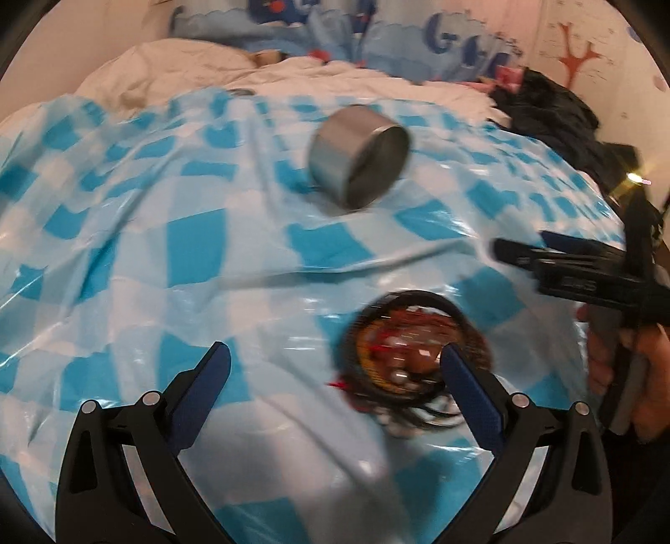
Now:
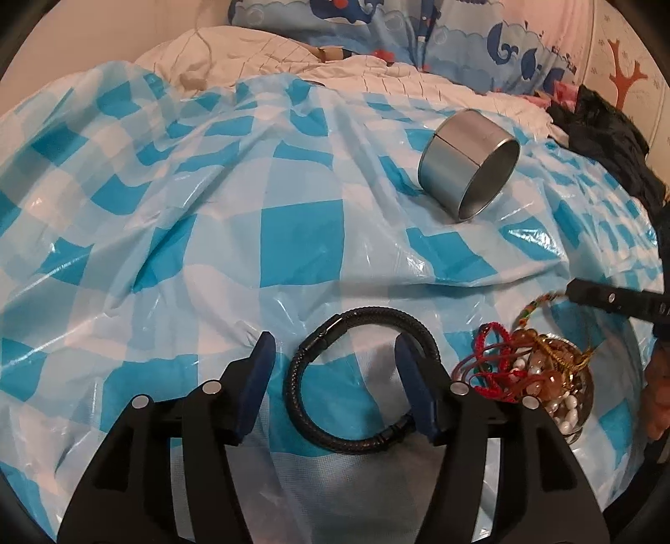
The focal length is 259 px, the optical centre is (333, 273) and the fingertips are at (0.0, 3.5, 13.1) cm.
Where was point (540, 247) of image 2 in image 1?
[440, 227]
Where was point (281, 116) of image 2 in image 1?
[196, 134]
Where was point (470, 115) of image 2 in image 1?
[356, 110]
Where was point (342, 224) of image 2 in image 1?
[225, 229]
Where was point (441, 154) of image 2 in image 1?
[322, 151]
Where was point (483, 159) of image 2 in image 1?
[356, 151]
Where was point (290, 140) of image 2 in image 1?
[201, 156]
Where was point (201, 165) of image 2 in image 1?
[122, 191]
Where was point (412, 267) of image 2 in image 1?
[282, 259]
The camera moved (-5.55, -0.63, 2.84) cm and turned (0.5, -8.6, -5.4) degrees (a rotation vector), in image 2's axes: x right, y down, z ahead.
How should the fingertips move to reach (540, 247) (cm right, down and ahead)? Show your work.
In image 1: (440, 227)
Lens distortion: too large to triangulate
Estimated depth ≈ 18.6 cm
Right of the camera ≈ 19.6 cm
Down from the camera ≈ -2.4 cm
Offset = (right, down, depth) − fingertips = (19.6, -2.4, 18.6) − (0.0, 3.5, 13.1) = (19.6, -5.9, 5.5) cm
Between the fingers? no
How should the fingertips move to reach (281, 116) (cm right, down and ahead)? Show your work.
In image 1: (196, 134)
Lens distortion: too large to triangulate
Estimated depth ≈ 24.8 cm
Right of the camera ≈ -5.8 cm
Down from the camera ≈ -17.5 cm
Offset = (right, down, depth) − fingertips = (-5.8, -17.5, 24.8) − (0.0, 3.5, 13.1) = (-5.8, -21.0, 11.7) cm
Between the fingers? no
